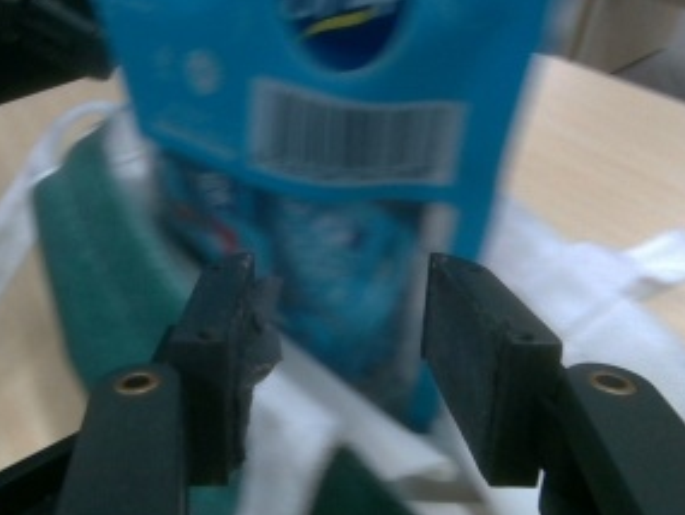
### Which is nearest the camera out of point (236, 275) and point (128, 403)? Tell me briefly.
Point (128, 403) is nearer the lens.

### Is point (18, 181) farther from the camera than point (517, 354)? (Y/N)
Y

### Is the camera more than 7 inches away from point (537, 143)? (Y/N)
Y

